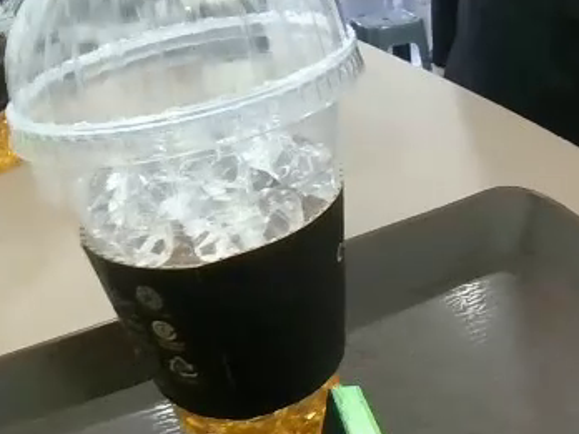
What's the 3D distance the spot at pixel [255, 411] to the spot at pixel [35, 218]? Reply in plain English. Answer: About 0.30 meters, straight-line.
Say how far the spot at pixel [185, 155] is from the spot at pixel [338, 278]. Reply in plain English. Answer: About 0.06 meters apart.
How much distance separates the camera from the spot at pixel [258, 341]? Reply in plain English. Answer: Around 0.15 meters.
So how far away from us is the spot at pixel [35, 218] in this picture? Reply in plain English. Answer: Its depth is about 0.41 meters.
I'm trying to figure out if the spot at pixel [255, 411] or the spot at pixel [185, 155] is closer to the camera. Which? Reply in plain English. Answer: The spot at pixel [185, 155] is nearer the lens.
